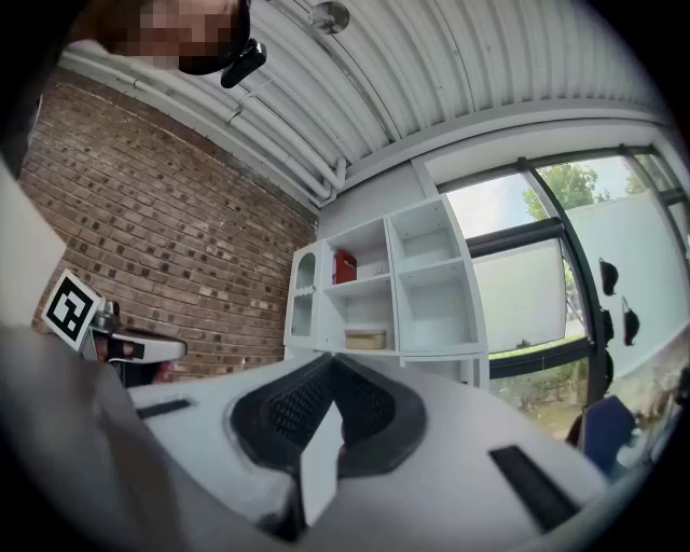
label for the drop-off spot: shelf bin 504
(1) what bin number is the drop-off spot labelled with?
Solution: bin 504
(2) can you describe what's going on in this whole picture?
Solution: it's a fisheye view looking up inside a room with a brick wall on the left and big windows on the right. a white shelf unit stands in the corner with a few things on it, and part of a gripper fills the bottom of the view. someone with a blurred face is at the top left.
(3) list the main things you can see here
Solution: brick wall, white shelves, windows, ceiling pipes, marker card, person
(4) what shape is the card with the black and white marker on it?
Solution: it's a flat square.
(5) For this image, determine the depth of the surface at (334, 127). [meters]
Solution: 1.141 m
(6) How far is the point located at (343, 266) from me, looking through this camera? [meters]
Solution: 0.978 m
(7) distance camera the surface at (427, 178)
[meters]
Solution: 1.075 m
